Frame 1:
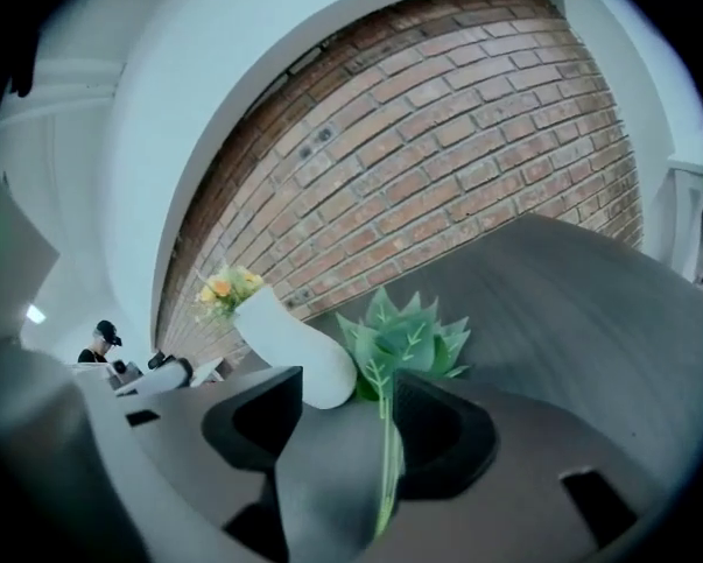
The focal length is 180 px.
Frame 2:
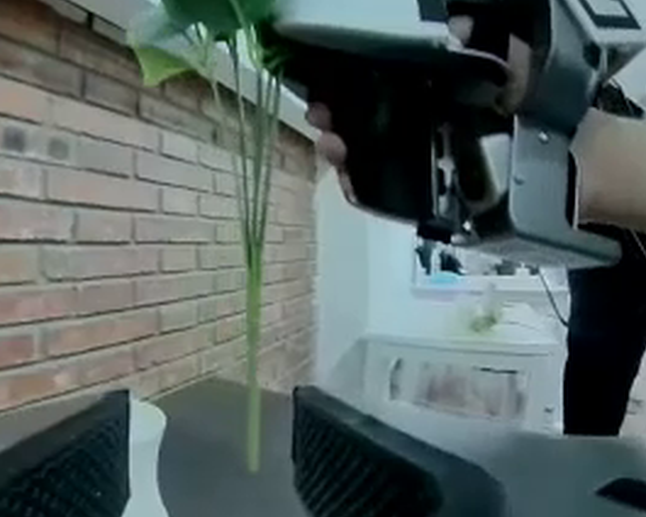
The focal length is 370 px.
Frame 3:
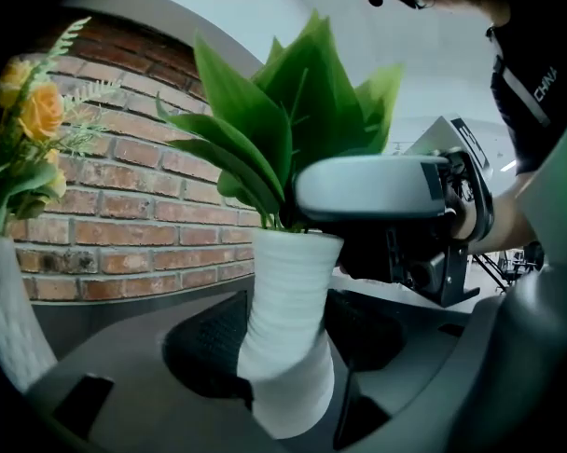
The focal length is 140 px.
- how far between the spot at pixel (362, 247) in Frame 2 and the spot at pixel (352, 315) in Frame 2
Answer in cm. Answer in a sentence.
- The distance is about 25.4 centimetres.
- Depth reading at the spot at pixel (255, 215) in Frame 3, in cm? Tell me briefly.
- Roughly 51.1 centimetres from the viewpoint.
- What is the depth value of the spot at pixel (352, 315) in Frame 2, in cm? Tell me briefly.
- Around 139.9 centimetres.
